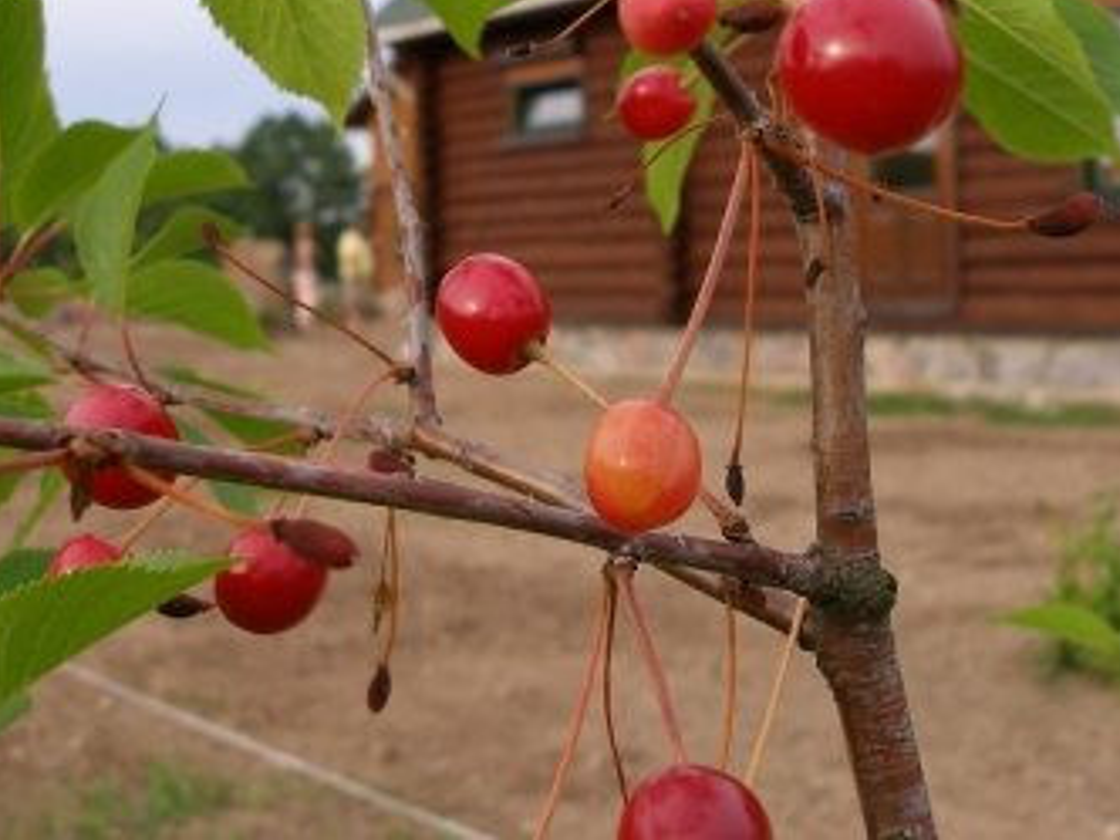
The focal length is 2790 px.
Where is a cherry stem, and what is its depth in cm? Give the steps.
Pixel: (706, 281)
Opposite edges: (666, 403), (750, 153)
Size in pixels = √((750 - 666)² + (403 - 153)²) = 264 px
Real size ≈ 3.3 cm
Distance = focal length · real size / size in pixels = 2790 · 3.3 / 264 = 34.9 cm
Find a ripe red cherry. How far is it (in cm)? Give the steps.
Pixel: (872, 62)
Opposite edges: (787, 25), (956, 102)
Size in pixels = √((956 - 787)² + (102 - 25)²) = 186 px
Real size ≈ 1.9 cm
Distance = focal length · real size / size in pixels = 2790 · 1.9 / 186 = 28.5 cm
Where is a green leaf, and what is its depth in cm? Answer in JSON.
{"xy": [52, 632], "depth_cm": 36.5}
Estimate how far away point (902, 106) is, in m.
0.291
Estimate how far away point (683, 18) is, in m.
0.327
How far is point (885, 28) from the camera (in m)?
0.292
